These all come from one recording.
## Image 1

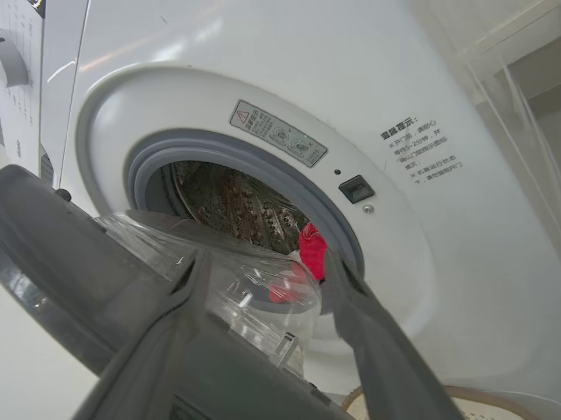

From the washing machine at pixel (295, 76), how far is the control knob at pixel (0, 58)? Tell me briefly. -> Approximately 11.5 in.
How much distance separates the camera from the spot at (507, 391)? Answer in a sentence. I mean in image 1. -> It's roughly 13.2 in from the lens.
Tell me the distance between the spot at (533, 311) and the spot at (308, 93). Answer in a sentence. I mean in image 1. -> They're about 9.9 in apart.
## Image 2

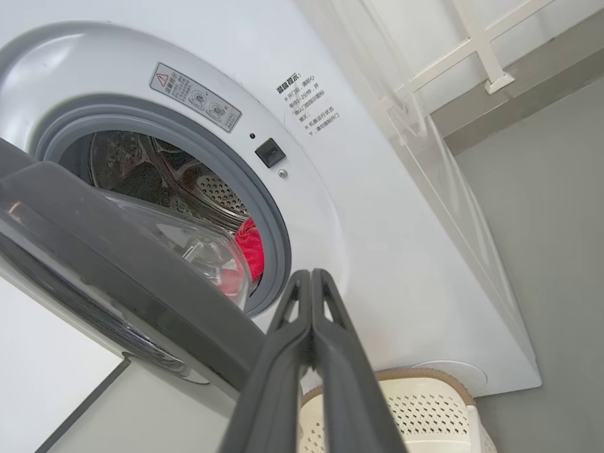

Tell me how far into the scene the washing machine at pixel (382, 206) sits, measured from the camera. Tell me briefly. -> 11.6 in from the camera.
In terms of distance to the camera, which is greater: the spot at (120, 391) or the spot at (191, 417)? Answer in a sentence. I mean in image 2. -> The spot at (120, 391) is further.
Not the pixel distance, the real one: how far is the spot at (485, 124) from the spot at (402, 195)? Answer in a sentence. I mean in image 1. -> It comes to 2.5 in.
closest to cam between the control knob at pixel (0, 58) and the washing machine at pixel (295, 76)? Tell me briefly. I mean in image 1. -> The washing machine, by the look of it.
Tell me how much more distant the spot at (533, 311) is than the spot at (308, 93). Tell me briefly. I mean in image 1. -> Around 2.1 in deeper.
